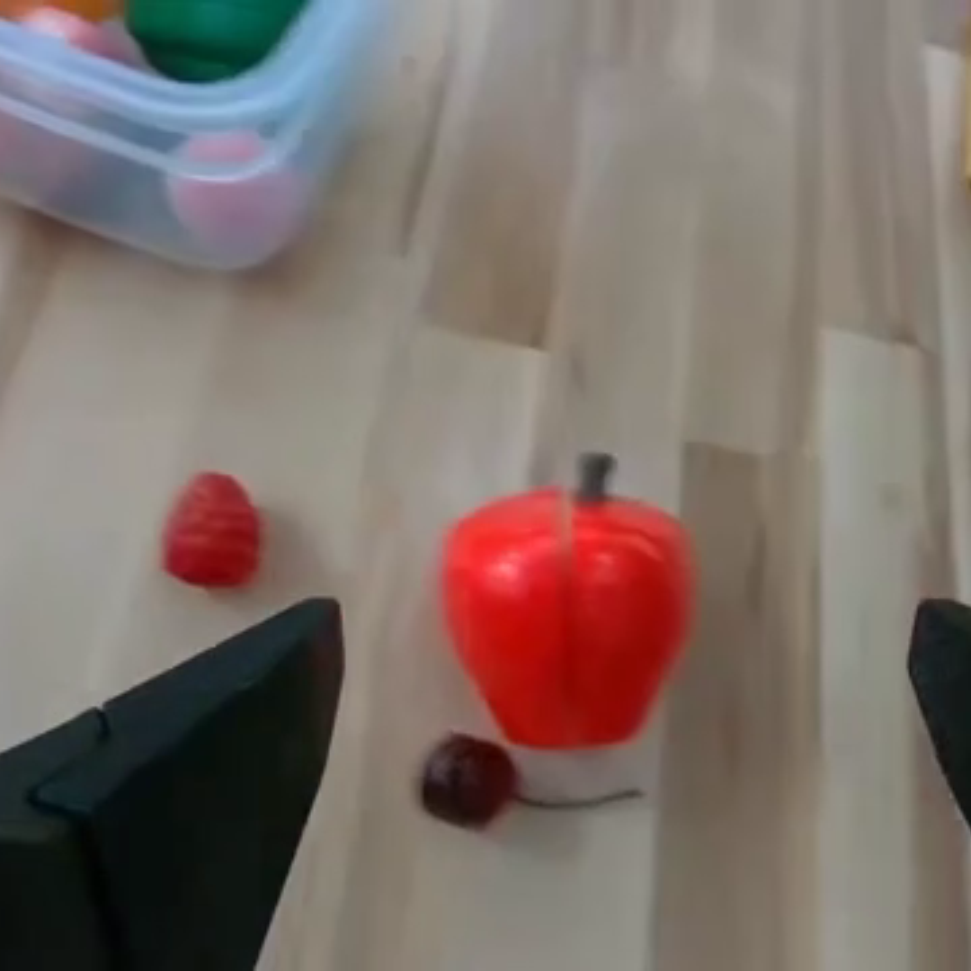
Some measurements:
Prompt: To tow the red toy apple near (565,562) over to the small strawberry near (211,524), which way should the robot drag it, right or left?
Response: left

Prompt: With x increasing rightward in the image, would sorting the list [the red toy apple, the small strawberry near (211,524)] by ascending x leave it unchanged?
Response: no

